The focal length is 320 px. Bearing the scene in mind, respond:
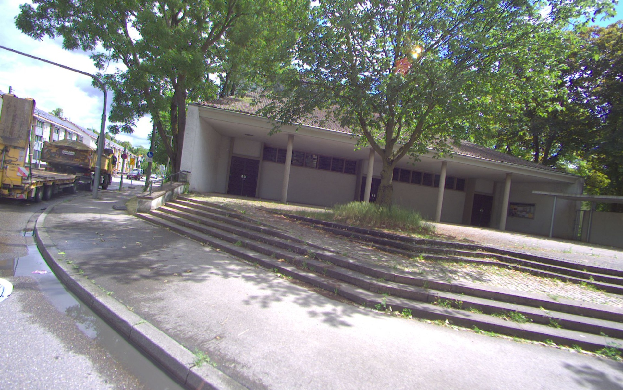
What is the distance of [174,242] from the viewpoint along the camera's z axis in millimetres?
7295

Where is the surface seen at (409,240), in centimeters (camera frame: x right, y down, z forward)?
(232, 86, 767)

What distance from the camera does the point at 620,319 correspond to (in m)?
4.44

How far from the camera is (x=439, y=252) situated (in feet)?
24.0

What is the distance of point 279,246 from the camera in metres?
6.95

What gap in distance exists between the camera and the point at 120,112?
48.3 ft

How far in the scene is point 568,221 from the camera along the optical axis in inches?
823

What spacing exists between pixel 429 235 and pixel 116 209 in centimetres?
1116

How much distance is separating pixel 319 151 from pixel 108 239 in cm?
1611

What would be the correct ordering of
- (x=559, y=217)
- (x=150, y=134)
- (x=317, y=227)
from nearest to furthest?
(x=317, y=227) < (x=559, y=217) < (x=150, y=134)

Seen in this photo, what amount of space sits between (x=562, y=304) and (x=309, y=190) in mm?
18542

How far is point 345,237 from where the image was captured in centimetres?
831

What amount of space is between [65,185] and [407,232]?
18568 millimetres

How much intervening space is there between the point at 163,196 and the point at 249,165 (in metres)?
9.08

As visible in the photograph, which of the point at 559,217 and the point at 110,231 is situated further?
the point at 559,217

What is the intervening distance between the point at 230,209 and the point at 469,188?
21.0 meters

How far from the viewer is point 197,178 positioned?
1638 cm

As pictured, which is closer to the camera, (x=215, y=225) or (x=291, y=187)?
(x=215, y=225)

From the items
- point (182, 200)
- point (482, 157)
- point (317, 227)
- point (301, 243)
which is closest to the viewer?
point (301, 243)

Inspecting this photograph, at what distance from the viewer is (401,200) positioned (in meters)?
24.3

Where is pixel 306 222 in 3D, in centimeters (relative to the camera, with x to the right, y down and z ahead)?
(-20, 56, 1002)

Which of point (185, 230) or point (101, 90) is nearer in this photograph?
point (185, 230)

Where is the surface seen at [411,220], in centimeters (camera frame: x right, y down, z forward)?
(312, 52, 1013)
